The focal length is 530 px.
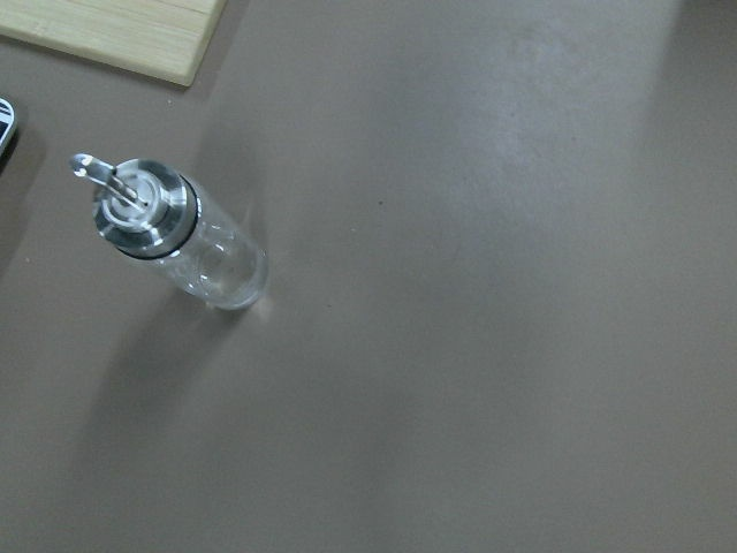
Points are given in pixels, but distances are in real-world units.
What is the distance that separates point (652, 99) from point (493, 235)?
0.184m

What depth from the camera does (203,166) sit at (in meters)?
0.455

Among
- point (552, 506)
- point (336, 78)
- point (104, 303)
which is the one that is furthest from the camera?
point (336, 78)

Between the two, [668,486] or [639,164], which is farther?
[639,164]

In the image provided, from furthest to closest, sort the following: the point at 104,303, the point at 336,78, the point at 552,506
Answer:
the point at 336,78, the point at 104,303, the point at 552,506

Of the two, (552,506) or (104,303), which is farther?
(104,303)

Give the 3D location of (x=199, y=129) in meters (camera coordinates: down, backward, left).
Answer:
(-0.126, -0.462, 0.147)

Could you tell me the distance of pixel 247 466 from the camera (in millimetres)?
406

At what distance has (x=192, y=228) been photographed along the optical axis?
0.932ft

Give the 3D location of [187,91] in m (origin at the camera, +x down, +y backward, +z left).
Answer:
(-0.162, -0.470, 0.161)

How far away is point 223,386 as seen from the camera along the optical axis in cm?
41.8

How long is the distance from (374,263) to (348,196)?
0.202 ft

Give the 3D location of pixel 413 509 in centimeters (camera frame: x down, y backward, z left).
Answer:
(17.5, -39.6, -3.3)

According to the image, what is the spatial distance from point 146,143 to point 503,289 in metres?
0.327

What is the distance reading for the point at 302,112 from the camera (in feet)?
1.515

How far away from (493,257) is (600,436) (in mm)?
158

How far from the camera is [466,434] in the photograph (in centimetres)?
40.6

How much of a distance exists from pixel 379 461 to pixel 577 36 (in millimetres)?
398

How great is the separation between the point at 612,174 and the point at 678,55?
0.128 m

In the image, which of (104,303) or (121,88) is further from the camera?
(121,88)

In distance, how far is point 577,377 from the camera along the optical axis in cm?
41.1

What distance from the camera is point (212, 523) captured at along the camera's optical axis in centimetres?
39.8

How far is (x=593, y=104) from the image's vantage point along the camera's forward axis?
1.491 feet
